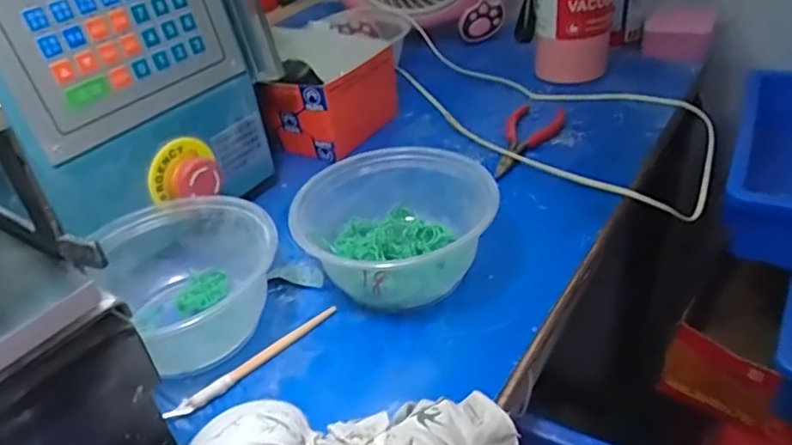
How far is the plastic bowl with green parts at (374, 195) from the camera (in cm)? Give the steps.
Opposite edges: (288, 212), (497, 212)
Physical span across the line of sight ≈ 14.6 cm
Apparent span = 497 − 288 = 209 px
Focal length ≈ 600 px
Distance from the camera = focal length × physical span ÷ apparent span = 600 × 14.6 ÷ 209 = 41.9 cm
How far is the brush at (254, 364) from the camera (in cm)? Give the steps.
Opposite edges: (165, 419), (336, 310)
Physical span across the line of sight ≈ 12.4 cm
Apparent span = √((336 − 165)² + (419 − 310)²) = 203 px
Distance from the camera = focal length × physical span ÷ apparent span = 600 × 12.4 ÷ 203 = 36.7 cm
